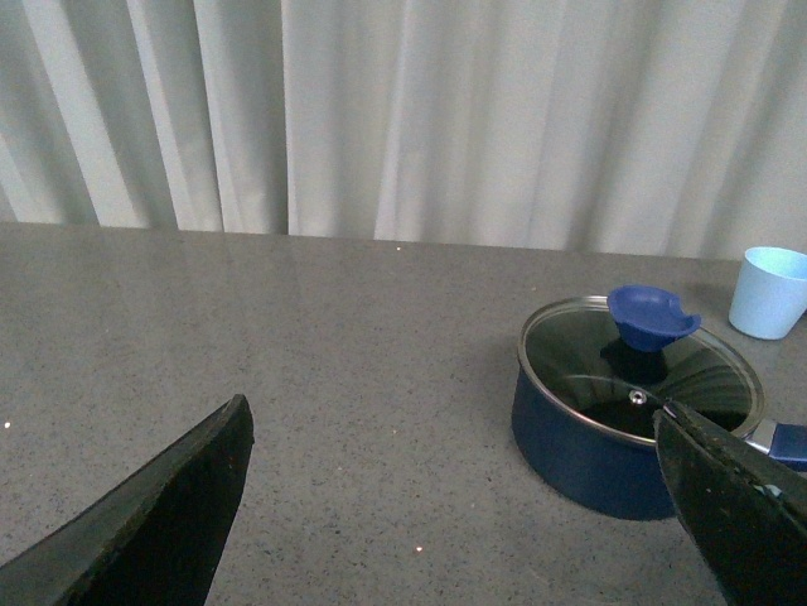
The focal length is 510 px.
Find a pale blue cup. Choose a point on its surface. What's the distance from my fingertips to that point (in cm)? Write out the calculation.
Where the fingertips would meet: pixel (446, 416), depth: about 10.2 cm
Pale blue cup: pixel (772, 294), depth: about 51.9 cm
Ahead = object depth - fingertip depth = 51.9 - 10.2 = 41.7 cm
Right of the fingertips: about 37.6 cm
Down from the fingertips: about -3.8 cm
Straight-line distance = sqrt(ahead^2 + right^2 + down^2) = sqrt(41.7^2 + 37.6^2 + (-3.8)^2) = 56.3 cm
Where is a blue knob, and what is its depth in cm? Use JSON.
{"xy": [650, 317], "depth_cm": 35.4}
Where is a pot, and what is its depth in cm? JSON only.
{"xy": [568, 442], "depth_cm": 33.8}
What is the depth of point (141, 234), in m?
0.760
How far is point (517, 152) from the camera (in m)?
0.652
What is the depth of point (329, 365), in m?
0.495
